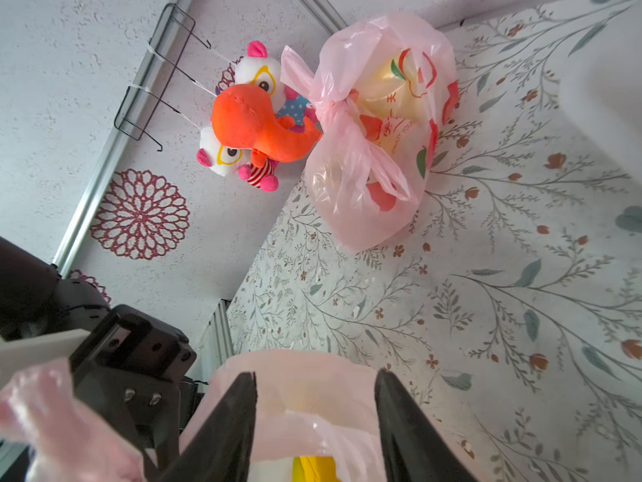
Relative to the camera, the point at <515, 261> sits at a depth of 25.4 cm.
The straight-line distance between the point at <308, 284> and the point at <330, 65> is 32.1 cm.
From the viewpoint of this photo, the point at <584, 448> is 18.5 cm away.
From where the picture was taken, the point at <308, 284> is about 49.0 cm away.
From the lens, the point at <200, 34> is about 54.7 cm away.
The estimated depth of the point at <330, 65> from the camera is 33.7 cm.
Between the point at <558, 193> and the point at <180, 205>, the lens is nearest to the point at <558, 193>.
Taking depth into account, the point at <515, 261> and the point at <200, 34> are 66.8 cm apart.
